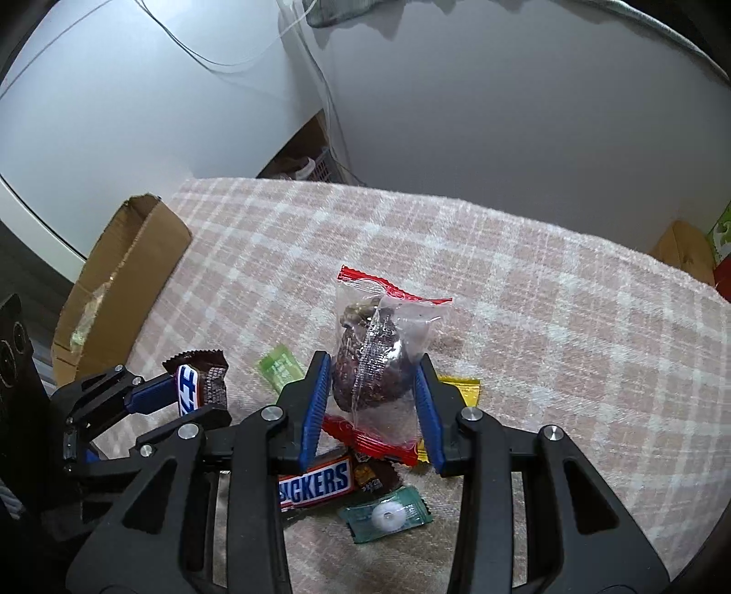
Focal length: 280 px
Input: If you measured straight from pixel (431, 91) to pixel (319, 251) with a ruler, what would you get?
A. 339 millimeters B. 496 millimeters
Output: B
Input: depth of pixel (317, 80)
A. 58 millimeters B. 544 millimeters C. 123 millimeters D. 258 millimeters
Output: B
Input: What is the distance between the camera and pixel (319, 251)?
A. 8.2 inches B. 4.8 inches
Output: A
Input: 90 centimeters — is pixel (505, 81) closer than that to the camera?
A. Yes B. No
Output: A
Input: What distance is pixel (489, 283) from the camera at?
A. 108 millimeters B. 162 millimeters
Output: B
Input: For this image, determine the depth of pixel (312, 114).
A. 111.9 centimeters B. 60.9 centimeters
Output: B
